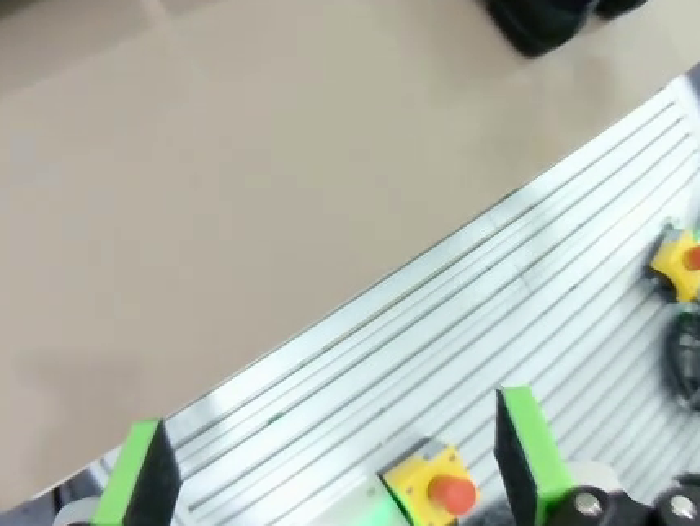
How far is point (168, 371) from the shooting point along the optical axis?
1.390ft

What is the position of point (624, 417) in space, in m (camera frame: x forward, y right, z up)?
(0.758, 0.387, -0.218)

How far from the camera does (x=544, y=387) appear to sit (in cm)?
71.0

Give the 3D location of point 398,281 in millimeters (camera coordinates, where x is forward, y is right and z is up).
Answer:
(656, 54, -21)

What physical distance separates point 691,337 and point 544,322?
285 mm

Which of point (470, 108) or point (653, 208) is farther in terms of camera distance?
point (653, 208)

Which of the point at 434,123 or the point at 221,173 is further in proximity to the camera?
the point at 434,123

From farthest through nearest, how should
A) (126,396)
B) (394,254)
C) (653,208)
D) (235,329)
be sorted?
(653,208), (394,254), (235,329), (126,396)

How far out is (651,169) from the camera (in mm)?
836

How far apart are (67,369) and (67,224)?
10.8cm

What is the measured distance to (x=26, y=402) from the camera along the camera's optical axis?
38.1cm

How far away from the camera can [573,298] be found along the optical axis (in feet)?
2.441

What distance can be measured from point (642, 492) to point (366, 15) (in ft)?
2.436

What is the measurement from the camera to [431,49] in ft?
1.794

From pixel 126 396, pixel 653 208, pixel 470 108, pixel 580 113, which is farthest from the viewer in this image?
pixel 653 208

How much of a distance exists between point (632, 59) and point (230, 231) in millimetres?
546

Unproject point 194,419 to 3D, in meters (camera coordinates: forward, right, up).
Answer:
(0.561, -0.152, -0.155)

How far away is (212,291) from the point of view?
1.456ft

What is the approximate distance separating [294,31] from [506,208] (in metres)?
0.358

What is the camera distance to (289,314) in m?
0.464

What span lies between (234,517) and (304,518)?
74 mm

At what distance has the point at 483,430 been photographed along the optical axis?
67.3cm

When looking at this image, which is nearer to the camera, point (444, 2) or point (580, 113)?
point (444, 2)
